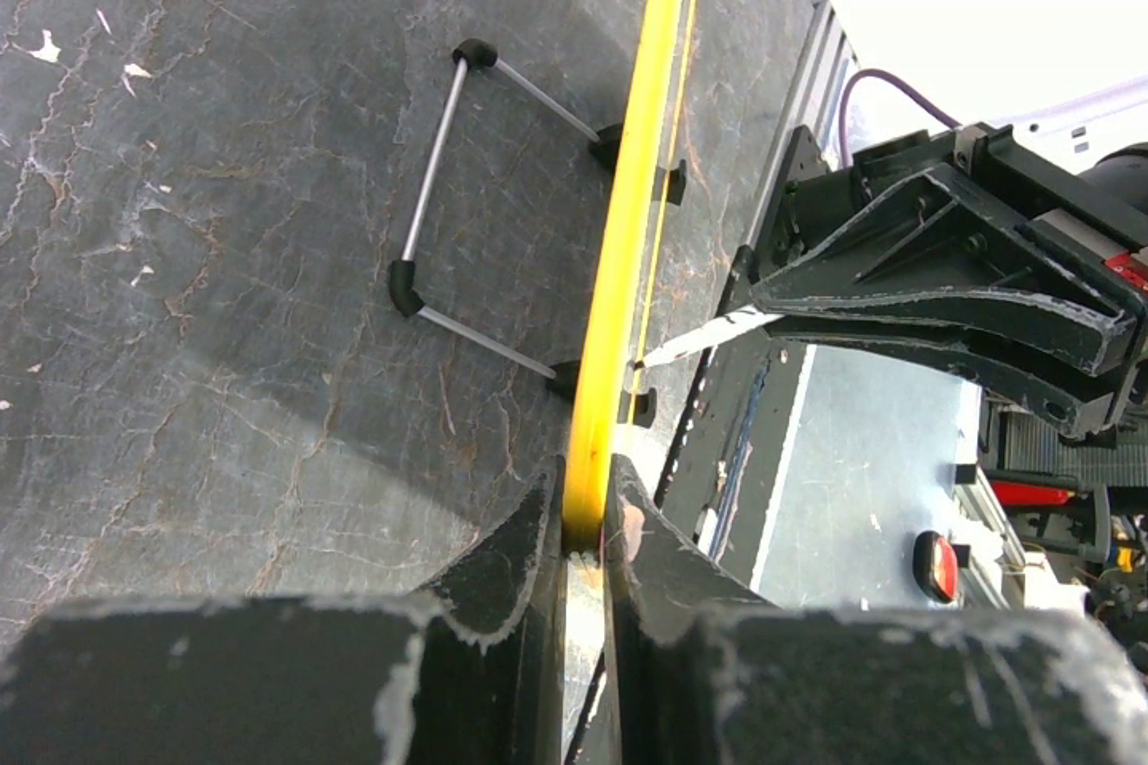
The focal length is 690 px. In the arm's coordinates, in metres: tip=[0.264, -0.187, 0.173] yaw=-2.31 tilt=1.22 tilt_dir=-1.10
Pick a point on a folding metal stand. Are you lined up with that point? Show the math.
Folding metal stand: at (475, 54)
Going straight down, the gripper lands at: (288, 491)
Error right in the picture ≈ 0.074 m
Error up in the picture ≈ 0.225 m
Picture right, in the arm's axes = (cos(yaw), sin(yaw)) = (cos(-2.31), sin(-2.31)) = (-0.674, -0.739)
Picture up, in the arm's axes = (-sin(yaw), cos(yaw)) = (0.739, -0.674)
Move = error right × picture right + error up × picture up = 0.074 × (-0.674, -0.739) + 0.225 × (0.739, -0.674) = (0.116, -0.206) m
Goal = tip + move = (0.264, -0.187) + (0.116, -0.206) = (0.380, -0.393) m
Length of the move = √(0.116² + (-0.206)²) = 0.236 m
Lined up (within 0.02 m)? 0.236 ≥ 0.02, so no
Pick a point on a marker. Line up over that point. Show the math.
Marker: at (724, 327)
Going straight down, the gripper lands at: (288, 491)
Error right in the picture ≈ 0.125 m
Error up in the picture ≈ 0.066 m
Picture right, in the arm's axes = (cos(yaw), sin(yaw)) = (cos(-2.31), sin(-2.31)) = (-0.674, -0.739)
Picture up, in the arm's axes = (-sin(yaw), cos(yaw)) = (0.739, -0.674)
Move = error right × picture right + error up × picture up = 0.125 × (-0.674, -0.739) + 0.066 × (0.739, -0.674) = (-0.035, -0.137) m
Goal = tip + move = (0.264, -0.187) + (-0.035, -0.137) = (0.229, -0.324) m
Length of the move = √((-0.035)² + (-0.137)²) = 0.141 m
Lined up before moving (within 0.02 m)? 0.141 ≥ 0.02, so no
